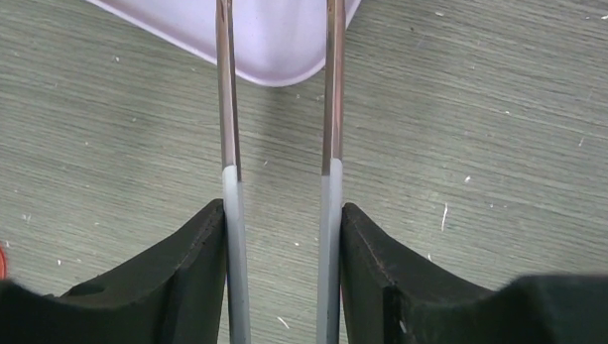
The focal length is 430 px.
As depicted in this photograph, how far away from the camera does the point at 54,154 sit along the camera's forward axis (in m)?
0.249

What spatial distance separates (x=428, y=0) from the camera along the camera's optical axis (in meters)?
0.225

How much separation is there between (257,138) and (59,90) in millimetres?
119

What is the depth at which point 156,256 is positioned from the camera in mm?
95

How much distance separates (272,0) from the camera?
8.88 inches

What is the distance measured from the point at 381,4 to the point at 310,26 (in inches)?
1.54

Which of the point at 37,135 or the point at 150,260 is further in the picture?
the point at 37,135

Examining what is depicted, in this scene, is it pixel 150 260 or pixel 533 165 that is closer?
pixel 150 260

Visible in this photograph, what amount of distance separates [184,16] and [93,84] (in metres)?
0.067

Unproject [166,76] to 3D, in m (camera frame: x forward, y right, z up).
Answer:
(0.238, -0.078, 0.054)

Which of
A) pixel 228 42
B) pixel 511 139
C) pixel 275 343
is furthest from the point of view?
pixel 275 343

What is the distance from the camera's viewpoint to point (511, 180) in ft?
0.791

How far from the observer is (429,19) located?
227 mm

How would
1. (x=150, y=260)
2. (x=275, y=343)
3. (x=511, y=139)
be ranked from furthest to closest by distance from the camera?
(x=275, y=343), (x=511, y=139), (x=150, y=260)

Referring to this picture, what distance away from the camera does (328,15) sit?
21.4cm

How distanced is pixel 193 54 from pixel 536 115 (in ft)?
0.624

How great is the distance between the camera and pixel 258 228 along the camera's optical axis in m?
0.253

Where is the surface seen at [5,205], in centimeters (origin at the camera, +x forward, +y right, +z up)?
(25.7, -18.4, -2.1)

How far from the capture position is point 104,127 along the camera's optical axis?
0.245 metres

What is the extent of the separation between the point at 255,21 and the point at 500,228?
7.03 inches

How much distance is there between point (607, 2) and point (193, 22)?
0.217 meters

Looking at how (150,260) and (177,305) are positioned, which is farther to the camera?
(150,260)

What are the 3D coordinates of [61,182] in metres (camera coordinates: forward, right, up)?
(0.253, -0.146, -0.006)
